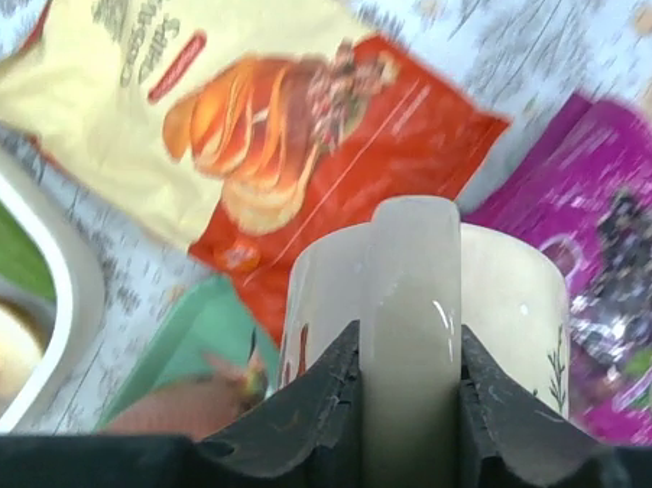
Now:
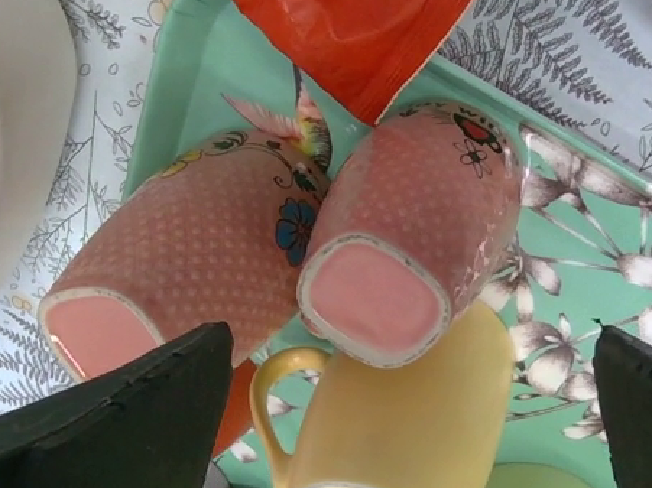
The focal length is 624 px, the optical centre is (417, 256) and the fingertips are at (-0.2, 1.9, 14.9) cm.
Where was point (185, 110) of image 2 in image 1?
[169, 358]
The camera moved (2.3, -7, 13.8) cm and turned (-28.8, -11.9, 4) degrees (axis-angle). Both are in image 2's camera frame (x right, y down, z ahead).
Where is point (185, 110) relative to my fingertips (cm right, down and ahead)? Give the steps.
In image 1: (169, 358)
Lens distortion: small
Without the rotation = (169, 358) rotated by (28.8, 11.9, -4) degrees = (301, 50)
Disparity in x = 301 - 185 = 116 px
Pixels from centre = 301 - 417 = -116 px
Depth = (focal length × move right - pixels from centre × move ahead) / disparity = (624 × 2.3 - (-116) × 13.8) / 116 = (1435.2 - (-1600.8)) / 116 = 3036 / 116 = 26.2 cm
Right of the camera = (x - centre x) × depth / focal length = (185 - 417) × 26.2 / 624 = -9.7 cm
Down from the camera = (y - centre y) × depth / focal length = (110 - 256) × 26.2 / 624 = -6.1 cm
Offset = (right, down, depth) - fingertips = (-9.7, -6.1, 26.2) - (-0.2, 1.9, 14.9) = (-9.5, -8.0, 11.3) cm
Would the fingertips close on that exact spot? no
